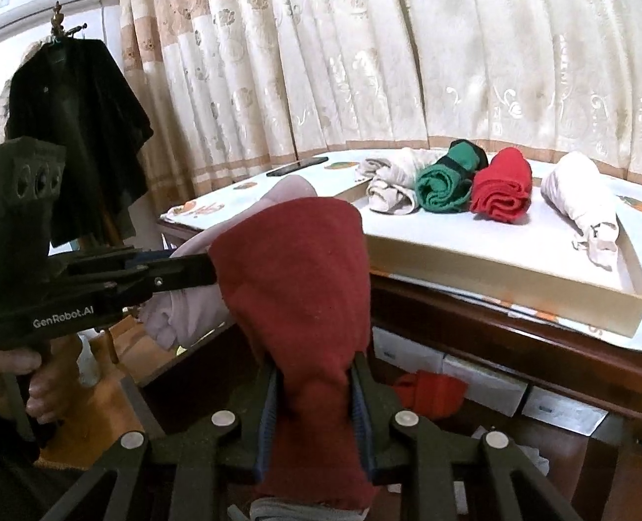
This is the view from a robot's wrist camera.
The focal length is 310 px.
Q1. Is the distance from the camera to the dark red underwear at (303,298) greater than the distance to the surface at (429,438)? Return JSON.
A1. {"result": true}

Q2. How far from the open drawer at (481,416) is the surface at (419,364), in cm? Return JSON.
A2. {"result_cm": 9.3}

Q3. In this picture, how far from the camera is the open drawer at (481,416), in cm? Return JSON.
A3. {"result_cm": 25.0}

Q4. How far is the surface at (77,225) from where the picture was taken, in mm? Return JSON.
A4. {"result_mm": 944}

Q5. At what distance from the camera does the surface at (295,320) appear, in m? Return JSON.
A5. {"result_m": 0.104}

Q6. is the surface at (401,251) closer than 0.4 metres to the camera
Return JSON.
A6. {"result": true}

